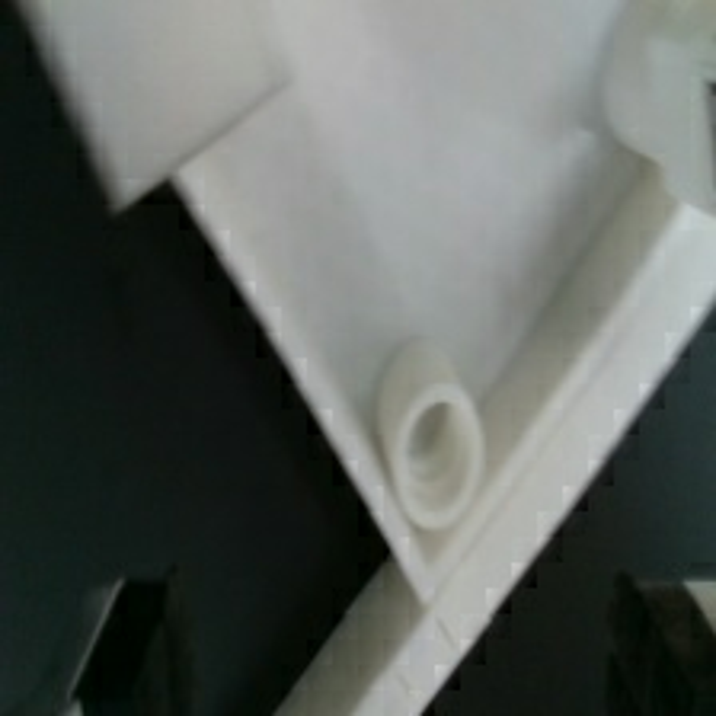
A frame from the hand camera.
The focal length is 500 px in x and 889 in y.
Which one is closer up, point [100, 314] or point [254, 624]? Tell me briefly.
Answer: Going with point [100, 314].
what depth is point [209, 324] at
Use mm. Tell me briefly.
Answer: It's roughly 180 mm from the lens.
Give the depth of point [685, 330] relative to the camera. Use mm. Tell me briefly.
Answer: 188 mm.
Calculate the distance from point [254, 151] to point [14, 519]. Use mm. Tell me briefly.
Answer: That's roughly 114 mm.
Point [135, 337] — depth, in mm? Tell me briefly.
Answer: Maybe 176 mm.
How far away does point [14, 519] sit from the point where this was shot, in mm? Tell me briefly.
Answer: 181 mm or so.
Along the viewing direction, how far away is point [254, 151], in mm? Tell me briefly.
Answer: 169 mm.
